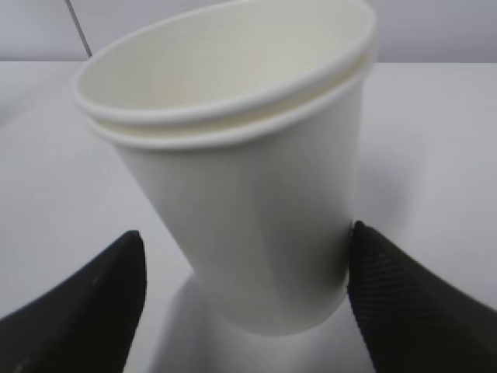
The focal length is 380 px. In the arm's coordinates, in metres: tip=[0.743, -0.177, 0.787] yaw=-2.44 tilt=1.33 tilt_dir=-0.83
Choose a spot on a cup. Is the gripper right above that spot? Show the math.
Cup: pixel (241, 179)
Going straight down, the gripper lands at: (258, 300)
Gap right in the picture ≈ 0.006 m (as if seen from straight overhead; perspective puts the point's pixel left of the landing spot)
Gap up in the picture ≈ -0.017 m (as if seen from straight overhead; perspective puts the point's pixel above the landing spot)
Picture right, in the arm's axes = (cos(yaw), sin(yaw)) = (cos(-2.44), sin(-2.44)) = (-0.764, -0.645)
Picture up, in the arm's axes = (-sin(yaw), cos(yaw)) = (0.645, -0.764)
Move = gap right × picture right + gap up × picture up = 0.006 × (-0.764, -0.645) + (-0.017) × (0.645, -0.764) = (-0.016, 0.009) m
Target = tip + move = (0.743, -0.177) + (-0.016, 0.009) = (0.727, -0.168) m
Length of the move = √((-0.016)² + 0.009²) = 0.018 m
Lined up (within 0.02 m)? 0.018 < 0.02, so yes
